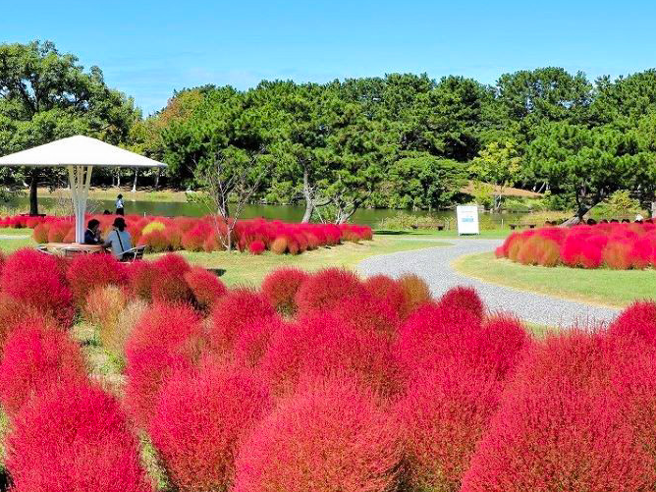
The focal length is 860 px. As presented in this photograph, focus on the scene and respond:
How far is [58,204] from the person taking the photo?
39.6 meters

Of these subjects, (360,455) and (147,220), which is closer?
(360,455)

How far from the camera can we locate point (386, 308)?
9.06 metres

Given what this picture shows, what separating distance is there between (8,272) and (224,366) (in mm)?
6237

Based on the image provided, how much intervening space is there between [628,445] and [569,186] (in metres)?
36.9

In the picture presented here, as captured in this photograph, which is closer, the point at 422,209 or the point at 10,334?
the point at 10,334

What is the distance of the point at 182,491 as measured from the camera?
514cm

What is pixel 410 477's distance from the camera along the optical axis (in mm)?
4818

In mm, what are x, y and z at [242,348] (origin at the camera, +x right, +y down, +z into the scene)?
(-732, 870, 7218)

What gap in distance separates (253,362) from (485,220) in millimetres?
37691

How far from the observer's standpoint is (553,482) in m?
3.89

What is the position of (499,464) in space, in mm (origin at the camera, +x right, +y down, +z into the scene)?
(798, 1020, 4021)

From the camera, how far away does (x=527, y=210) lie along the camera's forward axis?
54944mm

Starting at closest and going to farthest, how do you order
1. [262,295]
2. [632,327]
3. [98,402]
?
[98,402] < [632,327] < [262,295]

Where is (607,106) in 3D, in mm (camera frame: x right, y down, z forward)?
(23429, -11676, 74568)

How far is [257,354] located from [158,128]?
67.2 meters

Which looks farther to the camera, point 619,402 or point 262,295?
point 262,295

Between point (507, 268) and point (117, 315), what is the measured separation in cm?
1225

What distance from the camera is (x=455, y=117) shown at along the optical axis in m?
69.9

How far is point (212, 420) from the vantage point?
5.03 metres

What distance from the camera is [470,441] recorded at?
16.0 feet

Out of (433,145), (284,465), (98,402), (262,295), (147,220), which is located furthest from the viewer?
(433,145)

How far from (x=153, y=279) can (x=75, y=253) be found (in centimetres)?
509
